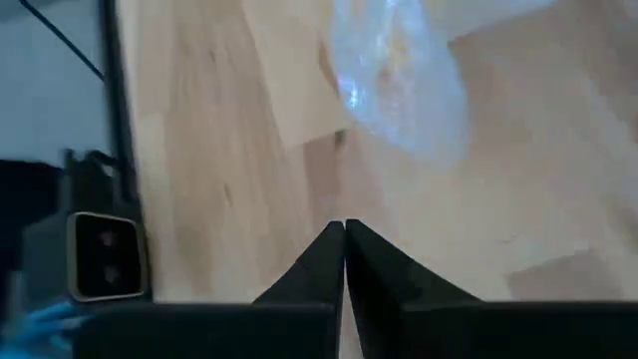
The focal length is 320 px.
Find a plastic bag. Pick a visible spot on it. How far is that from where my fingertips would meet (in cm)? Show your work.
Where the fingertips would meet: at (349, 235), depth ~ 10.9 cm
Plastic bag: at (402, 89), depth ~ 19.8 cm
Ahead = object depth - fingertip depth = 19.8 - 10.9 = 8.9 cm
Right of the fingertips ~ 4.1 cm
Down from the fingertips ~ -7.4 cm
Distance = sqrt(ahead**2 + right**2 + down**2) = sqrt(8.9**2 + 4.1**2 + (-7.4)**2) = 12.3 cm
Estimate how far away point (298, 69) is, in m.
0.216
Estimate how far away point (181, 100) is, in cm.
22.7
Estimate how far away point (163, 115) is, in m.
0.226
